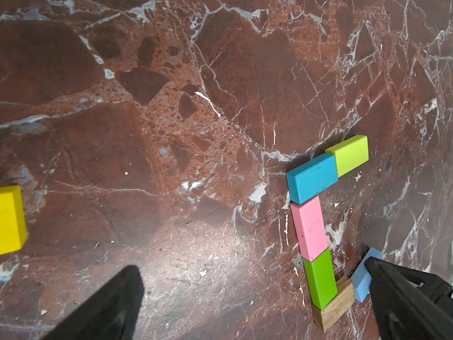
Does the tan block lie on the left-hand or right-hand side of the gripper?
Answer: I'd say right.
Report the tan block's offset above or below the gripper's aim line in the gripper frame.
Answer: It's 20.1 cm down.
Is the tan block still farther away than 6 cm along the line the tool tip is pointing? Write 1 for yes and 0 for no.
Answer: 1
